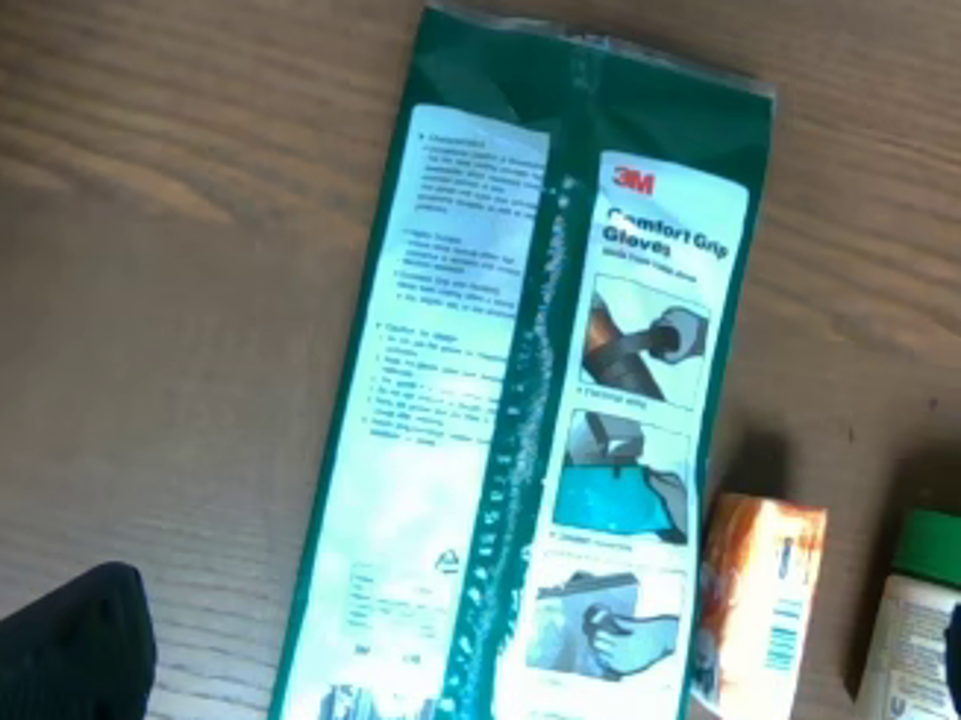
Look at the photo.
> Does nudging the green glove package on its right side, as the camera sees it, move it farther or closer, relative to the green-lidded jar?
farther
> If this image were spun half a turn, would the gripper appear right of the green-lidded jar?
yes
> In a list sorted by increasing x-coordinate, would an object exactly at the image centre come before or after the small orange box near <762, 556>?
before
